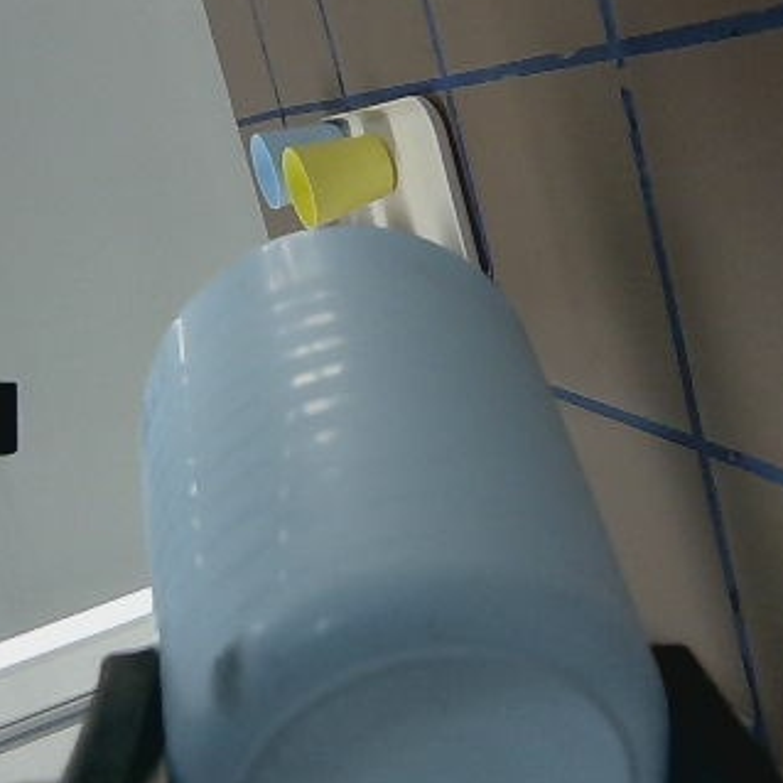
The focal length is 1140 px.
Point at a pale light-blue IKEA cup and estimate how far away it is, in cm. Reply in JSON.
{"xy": [416, 693], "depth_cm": 11.7}
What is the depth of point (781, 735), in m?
0.693
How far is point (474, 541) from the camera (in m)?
0.123
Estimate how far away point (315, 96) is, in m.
1.183
